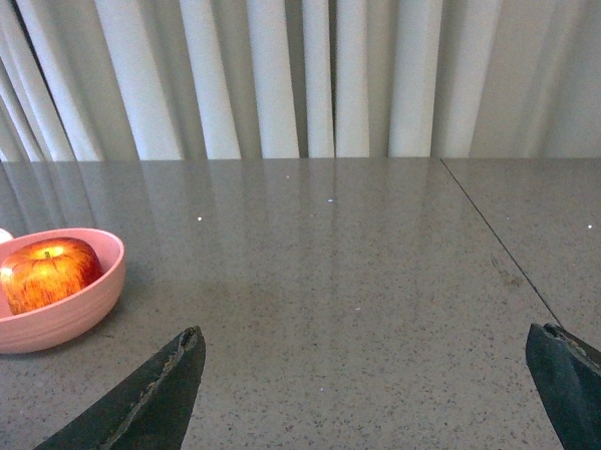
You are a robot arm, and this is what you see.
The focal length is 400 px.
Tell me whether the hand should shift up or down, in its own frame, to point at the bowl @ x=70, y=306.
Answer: down
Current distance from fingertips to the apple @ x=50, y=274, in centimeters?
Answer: 29.2
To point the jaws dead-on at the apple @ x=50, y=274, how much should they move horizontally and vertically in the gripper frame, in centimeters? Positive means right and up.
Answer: -21.4, -9.9
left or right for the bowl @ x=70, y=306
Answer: left
